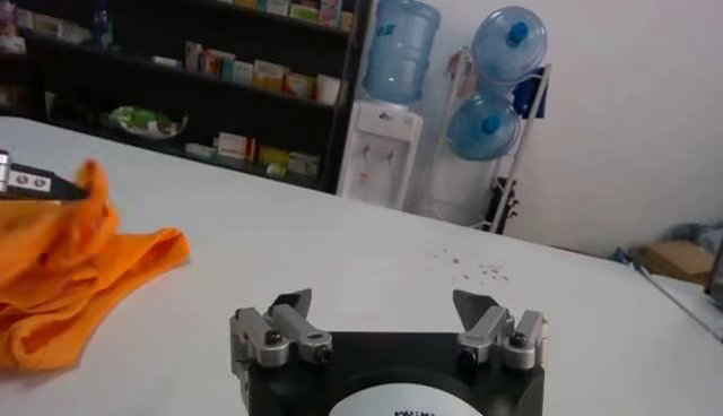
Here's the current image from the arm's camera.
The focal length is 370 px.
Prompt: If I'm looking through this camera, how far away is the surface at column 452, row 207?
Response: About 2.03 metres

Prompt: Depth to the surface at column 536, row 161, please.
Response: About 1.91 metres

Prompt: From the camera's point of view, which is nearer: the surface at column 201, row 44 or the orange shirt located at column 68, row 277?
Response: The orange shirt located at column 68, row 277

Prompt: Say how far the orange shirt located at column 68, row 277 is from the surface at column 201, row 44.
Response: About 1.88 metres

